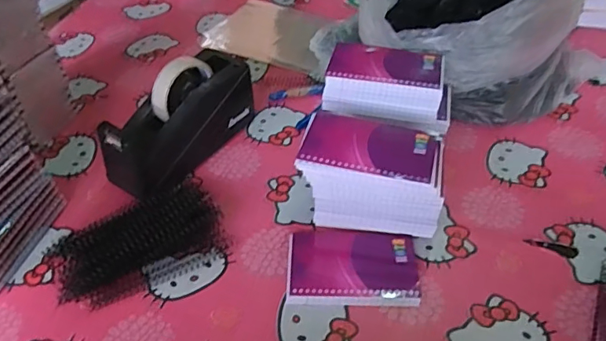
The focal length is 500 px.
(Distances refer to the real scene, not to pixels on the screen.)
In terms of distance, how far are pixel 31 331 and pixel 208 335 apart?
6.80 inches

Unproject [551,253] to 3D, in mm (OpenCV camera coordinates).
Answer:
(265, 88, 529)

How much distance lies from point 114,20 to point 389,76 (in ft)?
2.000

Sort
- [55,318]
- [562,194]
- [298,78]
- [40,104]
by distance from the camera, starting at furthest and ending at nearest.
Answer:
[298,78]
[40,104]
[562,194]
[55,318]

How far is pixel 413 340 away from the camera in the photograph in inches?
18.35

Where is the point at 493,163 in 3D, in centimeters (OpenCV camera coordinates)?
(24.2, -0.8, 63.0)

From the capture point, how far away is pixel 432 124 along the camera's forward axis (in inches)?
22.38

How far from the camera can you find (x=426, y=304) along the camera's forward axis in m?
0.490

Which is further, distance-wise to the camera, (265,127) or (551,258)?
(265,127)

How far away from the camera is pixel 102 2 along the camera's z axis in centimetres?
98.3

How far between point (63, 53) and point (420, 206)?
677mm

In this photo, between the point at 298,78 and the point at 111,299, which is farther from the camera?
the point at 298,78

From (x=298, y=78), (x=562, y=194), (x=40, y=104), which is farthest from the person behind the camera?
(x=298, y=78)

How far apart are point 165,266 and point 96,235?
0.081m

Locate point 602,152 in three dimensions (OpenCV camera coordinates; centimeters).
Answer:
(38.8, -2.3, 64.4)

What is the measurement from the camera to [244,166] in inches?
25.15

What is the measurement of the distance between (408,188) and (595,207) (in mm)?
257

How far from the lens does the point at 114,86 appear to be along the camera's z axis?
78.1cm

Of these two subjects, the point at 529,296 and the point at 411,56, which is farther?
the point at 411,56

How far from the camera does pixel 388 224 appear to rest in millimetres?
535

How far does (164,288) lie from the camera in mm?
510

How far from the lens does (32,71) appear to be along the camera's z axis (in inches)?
24.66

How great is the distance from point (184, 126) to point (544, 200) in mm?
435
